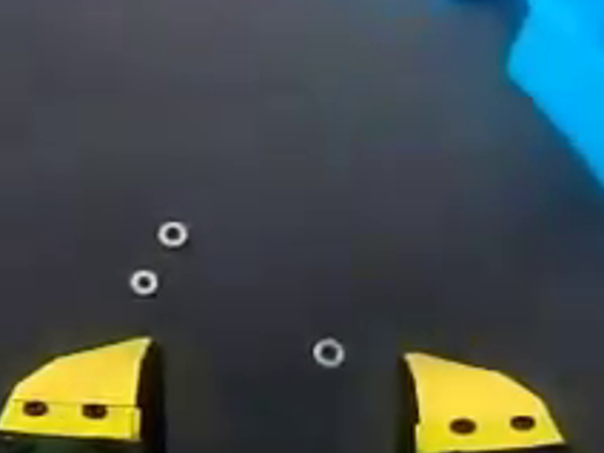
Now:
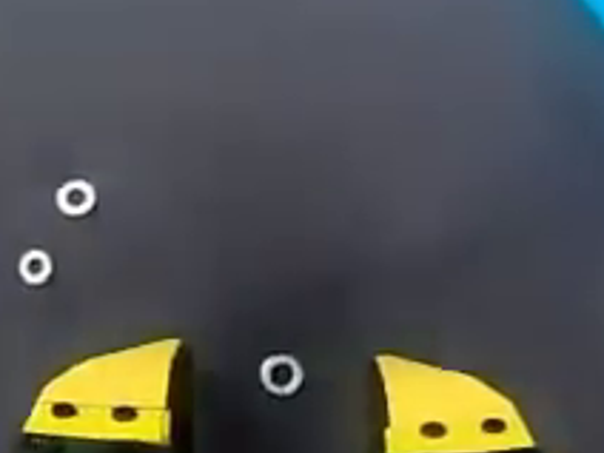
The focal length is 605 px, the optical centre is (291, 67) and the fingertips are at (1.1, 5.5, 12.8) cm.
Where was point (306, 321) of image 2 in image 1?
[339, 325]
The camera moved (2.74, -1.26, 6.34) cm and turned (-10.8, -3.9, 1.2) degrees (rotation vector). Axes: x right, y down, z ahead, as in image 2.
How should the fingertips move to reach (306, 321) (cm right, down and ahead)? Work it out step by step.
Same point in image 1: (339, 325)
Lens distortion: large, but it has little effect on this depth
Corrected for the turn = (339, 325) rotated by (10.8, 3.9, -1.2) degrees = (381, 199)
Disparity in y = 199 - 321 = -122 px
Pixels from centre = 199 - 67 = 132 px
Depth = (focal length * move down - pixels from centre * move ahead) / disparity = (605 * (-1.26) - 132 * 6.34) / (-122) = (-762.3 - 836.88) / (-122) = -1599.18 / (-122) = 13.1 cm
Right of the camera ~ 0.3 cm
Down from the camera ~ 5.9 cm
Offset = (right, down, depth) - fingertips = (0.3, 5.9, 13.1) - (1.1, 5.5, 12.8) = (-0.8, 0.4, 0.3) cm
Is that point where the fingertips would close? yes
